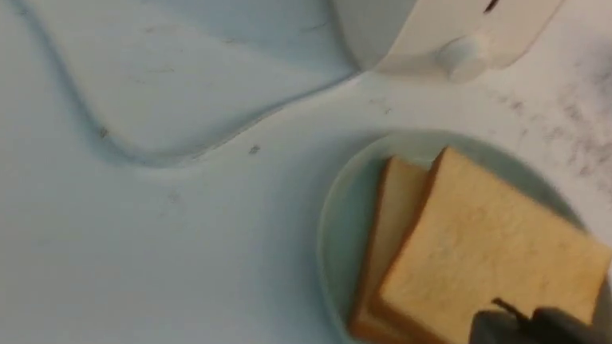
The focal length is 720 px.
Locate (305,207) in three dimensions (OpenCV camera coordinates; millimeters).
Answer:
(-1, 21, 430)

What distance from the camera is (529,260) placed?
0.42 m

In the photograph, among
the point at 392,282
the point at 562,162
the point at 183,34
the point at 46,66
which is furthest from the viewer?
the point at 562,162

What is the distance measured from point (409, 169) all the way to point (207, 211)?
0.13m

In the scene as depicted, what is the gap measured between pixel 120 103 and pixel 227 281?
12.8 cm

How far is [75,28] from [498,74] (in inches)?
12.02

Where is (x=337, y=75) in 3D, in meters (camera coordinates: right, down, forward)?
(0.021, -0.066, 0.496)

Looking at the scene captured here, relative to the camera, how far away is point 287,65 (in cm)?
48.6

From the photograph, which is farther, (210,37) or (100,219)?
(210,37)

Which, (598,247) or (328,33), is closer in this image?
(598,247)

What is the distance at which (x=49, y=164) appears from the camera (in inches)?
15.30

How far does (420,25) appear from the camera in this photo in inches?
17.48

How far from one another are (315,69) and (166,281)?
0.626 ft

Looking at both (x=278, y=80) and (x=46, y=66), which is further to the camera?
(x=278, y=80)

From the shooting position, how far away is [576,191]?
0.51 metres

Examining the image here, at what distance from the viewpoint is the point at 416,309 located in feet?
1.23

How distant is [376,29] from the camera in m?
0.46

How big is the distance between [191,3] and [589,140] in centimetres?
30.1

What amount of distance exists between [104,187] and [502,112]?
291 millimetres

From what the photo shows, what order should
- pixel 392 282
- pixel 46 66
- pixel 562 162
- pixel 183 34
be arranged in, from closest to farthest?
pixel 392 282
pixel 46 66
pixel 183 34
pixel 562 162

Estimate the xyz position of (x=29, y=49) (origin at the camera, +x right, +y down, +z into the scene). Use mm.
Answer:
(-167, -75, 425)

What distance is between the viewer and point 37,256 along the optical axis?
1.174 ft

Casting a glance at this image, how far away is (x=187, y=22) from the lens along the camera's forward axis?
477mm
